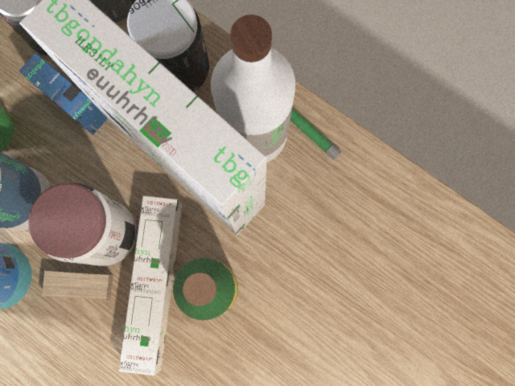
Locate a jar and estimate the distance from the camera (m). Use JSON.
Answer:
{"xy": [81, 225], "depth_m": 0.586}

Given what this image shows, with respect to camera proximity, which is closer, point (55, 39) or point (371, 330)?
point (55, 39)

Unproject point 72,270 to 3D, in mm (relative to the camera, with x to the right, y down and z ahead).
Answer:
(-213, 89, 733)

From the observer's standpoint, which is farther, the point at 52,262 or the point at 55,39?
the point at 52,262

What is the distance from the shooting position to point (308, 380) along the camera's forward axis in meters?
0.714

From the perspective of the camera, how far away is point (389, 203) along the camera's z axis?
2.433 feet

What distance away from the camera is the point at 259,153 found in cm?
46.0

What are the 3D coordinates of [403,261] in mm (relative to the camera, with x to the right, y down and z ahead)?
(168, 79, 732)

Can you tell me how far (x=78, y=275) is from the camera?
2.329 ft

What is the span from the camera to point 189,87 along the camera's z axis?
73.4 cm

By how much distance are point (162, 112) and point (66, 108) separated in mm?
260

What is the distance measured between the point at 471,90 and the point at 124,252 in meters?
1.043

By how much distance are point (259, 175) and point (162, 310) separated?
246 mm

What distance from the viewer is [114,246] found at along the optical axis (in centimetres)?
64.7

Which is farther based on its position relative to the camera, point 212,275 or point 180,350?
point 180,350

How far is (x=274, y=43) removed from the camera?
1.488m

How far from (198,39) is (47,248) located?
10.01 inches

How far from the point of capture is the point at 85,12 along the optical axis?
1.563 feet
